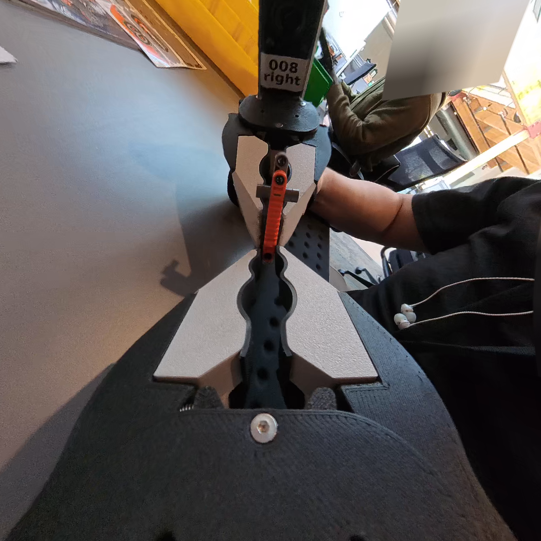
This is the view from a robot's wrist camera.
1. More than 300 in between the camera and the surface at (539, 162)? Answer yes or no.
No.
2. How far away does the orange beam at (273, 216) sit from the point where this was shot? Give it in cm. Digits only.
13.0
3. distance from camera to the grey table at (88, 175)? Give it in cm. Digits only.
16.2
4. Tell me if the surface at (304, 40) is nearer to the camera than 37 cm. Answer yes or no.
Yes.
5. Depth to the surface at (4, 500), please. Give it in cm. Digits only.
8.4
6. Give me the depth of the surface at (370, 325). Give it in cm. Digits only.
8.0
